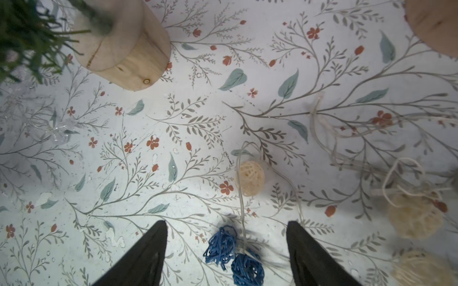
Is the wicker ball at (x=250, y=173) still farther away than 3 centimeters along the line the tool tip is pointing? Return a boolean. true
Should you shift left or right to be lined up with the wicker ball at (x=250, y=173)? right
